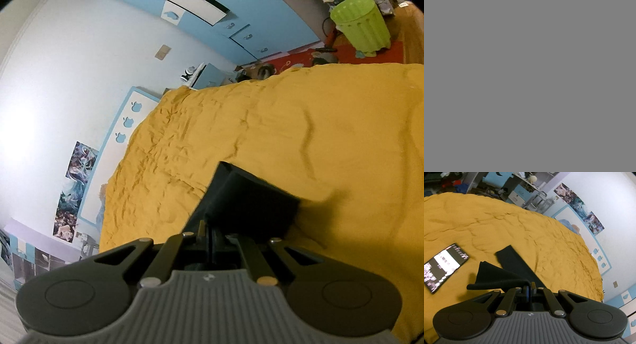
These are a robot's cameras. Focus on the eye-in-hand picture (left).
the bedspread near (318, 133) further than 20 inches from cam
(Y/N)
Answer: N.
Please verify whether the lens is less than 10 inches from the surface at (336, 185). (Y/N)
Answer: Y.
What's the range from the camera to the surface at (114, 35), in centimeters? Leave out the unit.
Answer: 151.3
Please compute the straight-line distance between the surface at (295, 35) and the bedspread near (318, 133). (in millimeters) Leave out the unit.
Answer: 1419
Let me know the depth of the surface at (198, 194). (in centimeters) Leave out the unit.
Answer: 48.1
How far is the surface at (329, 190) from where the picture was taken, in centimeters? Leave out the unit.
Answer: 19.1
